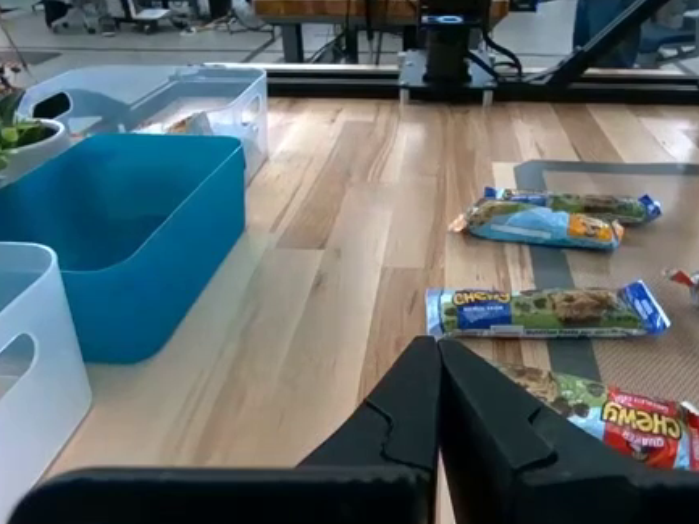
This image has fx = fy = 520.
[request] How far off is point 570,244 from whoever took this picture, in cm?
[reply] 37.1 centimetres
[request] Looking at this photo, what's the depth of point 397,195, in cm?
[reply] 47.0 centimetres
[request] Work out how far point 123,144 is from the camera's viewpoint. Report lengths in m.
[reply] 0.427 metres
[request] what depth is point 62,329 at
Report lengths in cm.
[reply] 25.3 centimetres
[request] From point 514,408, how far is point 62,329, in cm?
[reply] 24.0 centimetres
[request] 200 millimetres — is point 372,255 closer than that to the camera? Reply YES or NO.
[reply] NO
